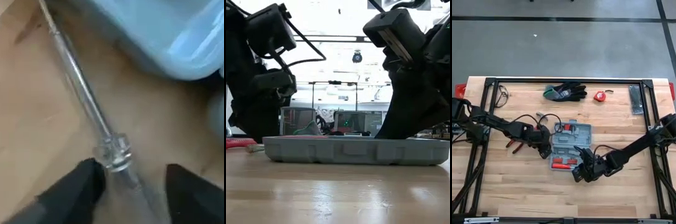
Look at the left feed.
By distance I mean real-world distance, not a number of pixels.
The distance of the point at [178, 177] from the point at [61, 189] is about 3.6 cm.
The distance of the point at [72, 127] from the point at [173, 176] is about 3.5 cm.
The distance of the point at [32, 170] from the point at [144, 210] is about 3.7 cm.
